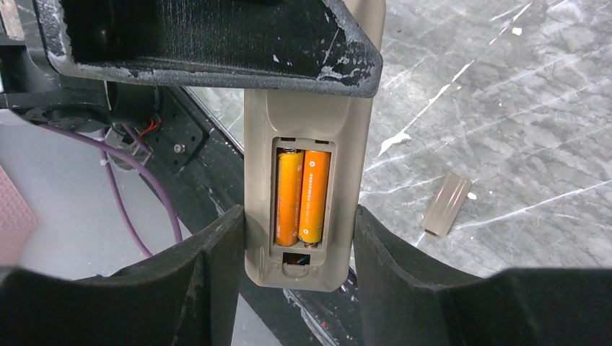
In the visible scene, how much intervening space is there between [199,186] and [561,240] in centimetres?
36.5

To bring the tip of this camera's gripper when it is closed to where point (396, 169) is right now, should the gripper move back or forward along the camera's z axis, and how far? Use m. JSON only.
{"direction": "forward", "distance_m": 0.150}

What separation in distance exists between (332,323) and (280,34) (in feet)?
1.041

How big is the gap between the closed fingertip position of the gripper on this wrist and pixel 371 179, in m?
0.173

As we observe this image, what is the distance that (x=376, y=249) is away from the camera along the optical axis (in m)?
0.091

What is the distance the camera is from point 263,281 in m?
0.138

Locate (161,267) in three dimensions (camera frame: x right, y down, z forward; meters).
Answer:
(-0.036, 0.023, 0.075)

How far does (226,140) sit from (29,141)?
0.372 meters

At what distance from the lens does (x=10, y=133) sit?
0.507m

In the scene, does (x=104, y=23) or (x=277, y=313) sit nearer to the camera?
(x=104, y=23)

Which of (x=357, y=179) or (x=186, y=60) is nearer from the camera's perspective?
(x=186, y=60)

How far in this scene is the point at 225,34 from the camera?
0.276ft

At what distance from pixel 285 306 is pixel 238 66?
0.316m

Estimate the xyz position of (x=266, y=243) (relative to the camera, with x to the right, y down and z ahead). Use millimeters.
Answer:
(-19, 30, 131)

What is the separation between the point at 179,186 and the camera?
0.389 metres

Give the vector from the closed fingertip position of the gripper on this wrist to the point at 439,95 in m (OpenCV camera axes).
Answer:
(0.121, -0.087, 0.133)

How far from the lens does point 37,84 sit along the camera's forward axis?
0.857ft

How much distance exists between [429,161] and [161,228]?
0.337 meters

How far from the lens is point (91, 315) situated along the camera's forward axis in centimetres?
4.9

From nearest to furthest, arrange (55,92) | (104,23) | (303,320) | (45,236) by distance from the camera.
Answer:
(104,23)
(55,92)
(303,320)
(45,236)

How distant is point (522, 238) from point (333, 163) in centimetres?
23.5

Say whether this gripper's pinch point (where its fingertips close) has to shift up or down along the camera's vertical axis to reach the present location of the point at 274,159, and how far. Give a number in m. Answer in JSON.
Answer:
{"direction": "up", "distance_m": 0.023}

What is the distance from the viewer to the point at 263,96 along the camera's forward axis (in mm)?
113

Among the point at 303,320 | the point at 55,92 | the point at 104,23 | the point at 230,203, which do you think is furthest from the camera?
the point at 230,203

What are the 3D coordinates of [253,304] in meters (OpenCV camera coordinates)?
(-0.067, 0.154, 0.362)

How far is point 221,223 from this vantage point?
118 mm

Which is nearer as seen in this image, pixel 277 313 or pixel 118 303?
pixel 118 303
